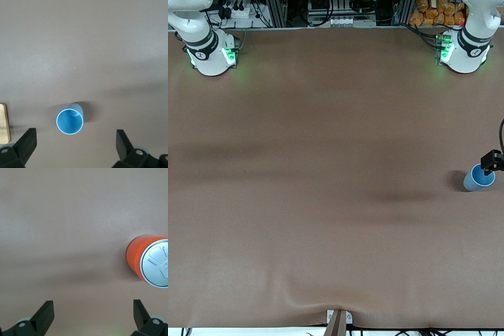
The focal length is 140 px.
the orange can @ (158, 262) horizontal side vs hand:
right
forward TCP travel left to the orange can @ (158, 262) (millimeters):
273
